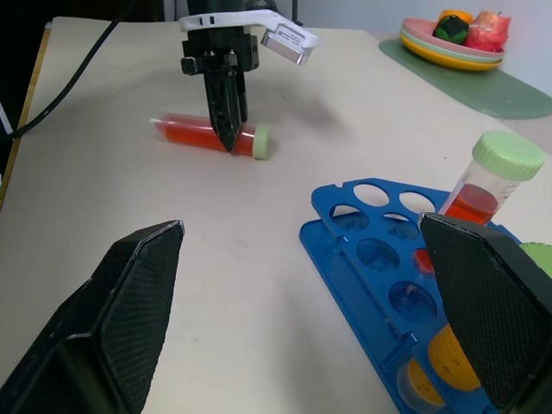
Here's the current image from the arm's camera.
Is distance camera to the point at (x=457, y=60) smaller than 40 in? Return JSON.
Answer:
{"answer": true}
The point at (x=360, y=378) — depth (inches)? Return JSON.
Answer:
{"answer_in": 7.9}
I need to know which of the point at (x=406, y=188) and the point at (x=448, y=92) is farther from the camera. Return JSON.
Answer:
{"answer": "point at (x=448, y=92)"}
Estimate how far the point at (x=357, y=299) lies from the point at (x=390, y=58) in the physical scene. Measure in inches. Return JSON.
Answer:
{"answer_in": 22.9}
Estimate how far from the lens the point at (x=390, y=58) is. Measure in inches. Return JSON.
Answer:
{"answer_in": 25.4}
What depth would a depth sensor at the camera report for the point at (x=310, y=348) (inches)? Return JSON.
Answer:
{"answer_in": 8.3}
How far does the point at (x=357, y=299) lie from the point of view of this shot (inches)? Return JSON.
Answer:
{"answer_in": 8.3}
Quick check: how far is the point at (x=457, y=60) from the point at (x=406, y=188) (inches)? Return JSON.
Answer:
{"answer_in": 18.4}
